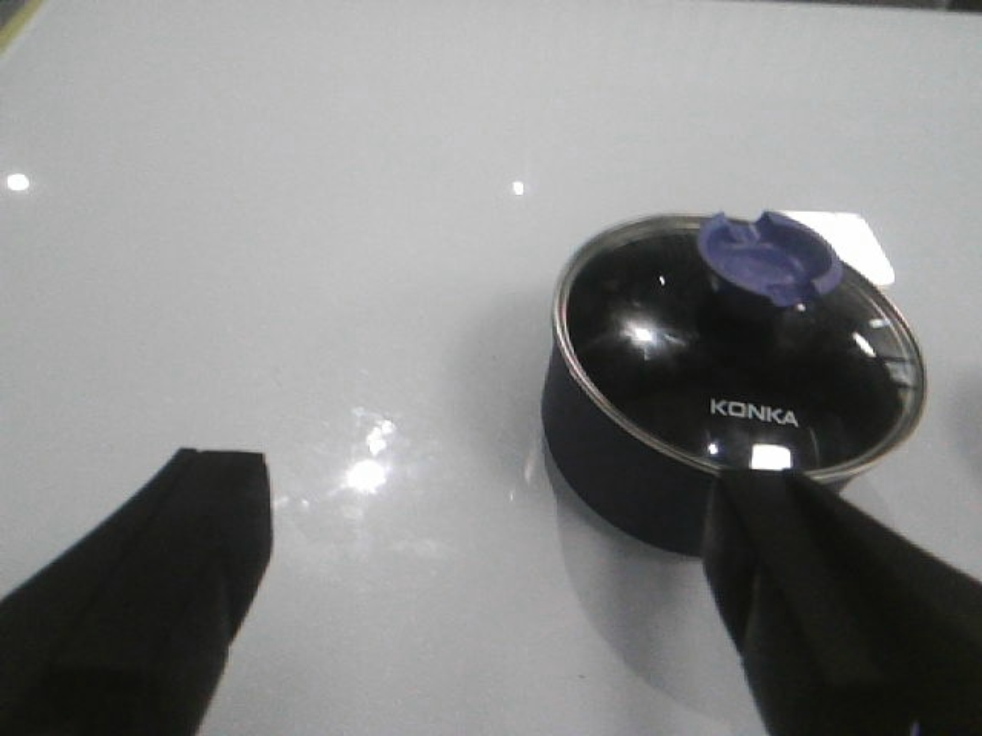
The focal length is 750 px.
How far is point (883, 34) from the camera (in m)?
0.78
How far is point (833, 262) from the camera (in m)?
0.32
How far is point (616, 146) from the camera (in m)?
0.60
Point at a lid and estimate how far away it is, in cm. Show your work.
Position in the image: (738, 348)
Edge pixels: (554, 324), (919, 358)
Size in the image = sqrt((919 - 554)**2 + (358 - 324)**2) = 367 px
Physical size ~ 17.1 cm
Distance = focal length * physical size / size in the image = 750 * 17.1 / 367 = 34.9 cm
